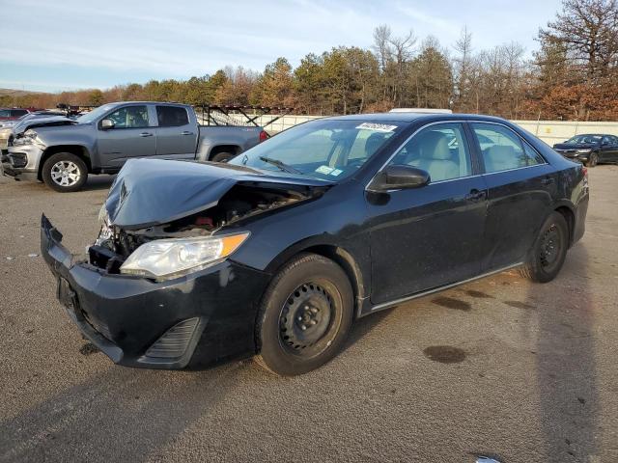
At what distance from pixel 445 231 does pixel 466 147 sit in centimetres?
82

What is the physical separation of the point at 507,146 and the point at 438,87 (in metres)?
55.3

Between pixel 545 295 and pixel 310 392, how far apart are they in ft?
9.20

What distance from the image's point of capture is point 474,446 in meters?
2.44

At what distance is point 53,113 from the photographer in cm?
1619

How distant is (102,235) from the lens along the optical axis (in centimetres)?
346

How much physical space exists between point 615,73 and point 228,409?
4914 centimetres

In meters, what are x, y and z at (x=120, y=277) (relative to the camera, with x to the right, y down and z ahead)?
(-1.00, 0.24, 2.67)

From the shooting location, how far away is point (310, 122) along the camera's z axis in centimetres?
451

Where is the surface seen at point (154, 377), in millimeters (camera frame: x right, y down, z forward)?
(-924, 878, 3016)

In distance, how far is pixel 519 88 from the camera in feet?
164

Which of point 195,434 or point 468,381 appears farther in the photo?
point 468,381

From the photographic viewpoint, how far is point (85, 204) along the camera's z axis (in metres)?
8.77

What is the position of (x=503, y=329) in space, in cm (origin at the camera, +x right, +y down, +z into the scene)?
(149, 75, 386)

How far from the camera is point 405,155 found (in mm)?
3596

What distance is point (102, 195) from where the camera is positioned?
9812 millimetres

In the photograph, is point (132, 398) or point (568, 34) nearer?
point (132, 398)

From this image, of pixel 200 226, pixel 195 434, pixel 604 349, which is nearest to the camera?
pixel 195 434

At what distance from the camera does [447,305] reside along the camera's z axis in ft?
14.2

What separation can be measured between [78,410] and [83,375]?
37 centimetres

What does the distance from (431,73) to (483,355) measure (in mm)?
58055

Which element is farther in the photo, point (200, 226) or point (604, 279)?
point (604, 279)

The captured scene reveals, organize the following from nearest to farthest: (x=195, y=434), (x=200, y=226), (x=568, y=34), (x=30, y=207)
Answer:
(x=195, y=434)
(x=200, y=226)
(x=30, y=207)
(x=568, y=34)
